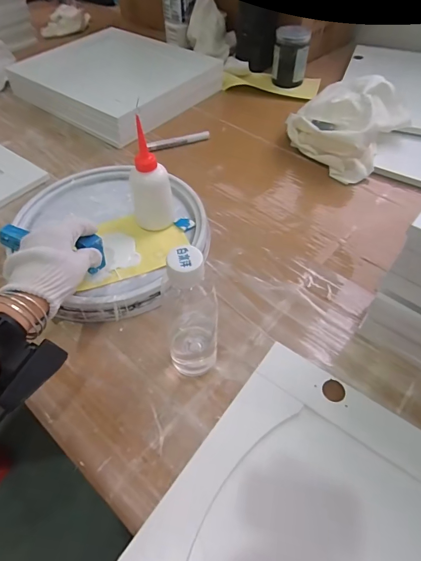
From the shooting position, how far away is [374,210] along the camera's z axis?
0.622 metres

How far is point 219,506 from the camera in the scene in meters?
0.350

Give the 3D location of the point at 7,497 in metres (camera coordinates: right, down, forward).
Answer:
(-0.545, 0.583, 0.973)

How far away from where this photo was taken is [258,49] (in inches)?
36.18

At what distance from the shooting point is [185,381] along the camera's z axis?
43.9 centimetres

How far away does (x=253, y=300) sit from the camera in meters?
0.511

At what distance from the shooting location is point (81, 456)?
0.392m

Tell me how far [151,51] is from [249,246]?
67.9 centimetres

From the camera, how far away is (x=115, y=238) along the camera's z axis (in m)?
0.542

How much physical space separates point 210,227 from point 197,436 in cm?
32.0

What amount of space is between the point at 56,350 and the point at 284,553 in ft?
0.950

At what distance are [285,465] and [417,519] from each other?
123 millimetres

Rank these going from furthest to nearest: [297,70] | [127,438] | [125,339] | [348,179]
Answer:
[297,70]
[348,179]
[125,339]
[127,438]

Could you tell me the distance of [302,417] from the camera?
15.64 inches

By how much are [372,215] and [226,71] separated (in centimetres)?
54.6

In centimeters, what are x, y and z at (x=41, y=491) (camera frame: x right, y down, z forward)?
(-46.1, 57.7, 99.1)

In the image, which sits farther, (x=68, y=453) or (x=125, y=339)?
(x=125, y=339)

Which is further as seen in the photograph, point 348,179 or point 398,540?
point 348,179

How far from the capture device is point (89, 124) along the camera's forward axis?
2.694 ft

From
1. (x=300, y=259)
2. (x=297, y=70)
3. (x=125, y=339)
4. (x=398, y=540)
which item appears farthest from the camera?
(x=297, y=70)

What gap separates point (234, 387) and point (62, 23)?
124.6cm

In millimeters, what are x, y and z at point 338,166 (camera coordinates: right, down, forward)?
(231, -206, 654)

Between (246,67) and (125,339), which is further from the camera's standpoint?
(246,67)
